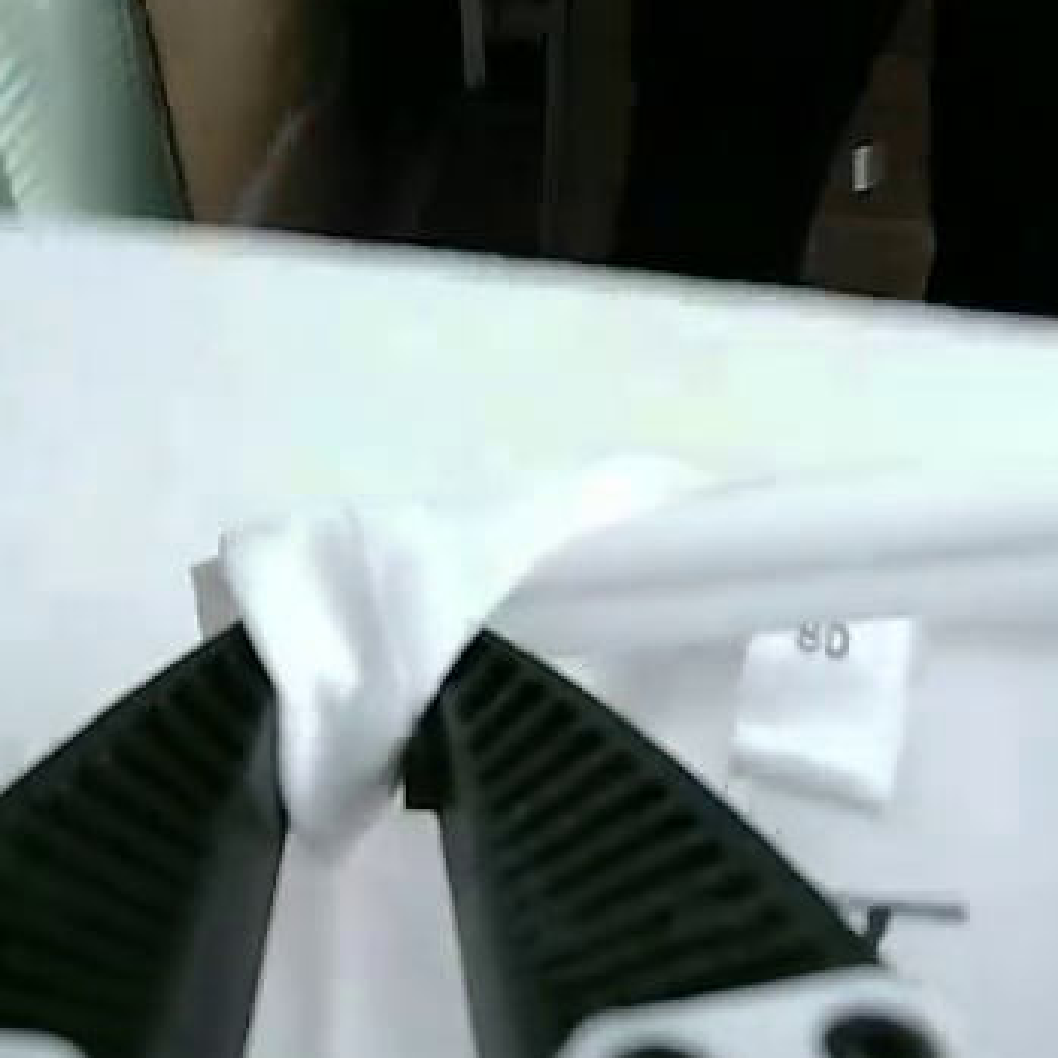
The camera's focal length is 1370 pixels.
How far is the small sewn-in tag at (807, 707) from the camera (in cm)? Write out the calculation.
Physical size ~ 4.2 cm
Endpoints: (738, 702), (904, 716)
Size in pixels = sqrt((904 - 738)**2 + (716 - 702)**2) = 167 px
Distance = focal length * physical size / size in pixels = 1370 * 4.2 / 167 = 34.5 cm
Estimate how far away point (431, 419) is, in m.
0.467
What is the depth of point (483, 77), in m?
2.260
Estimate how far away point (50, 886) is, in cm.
9.0
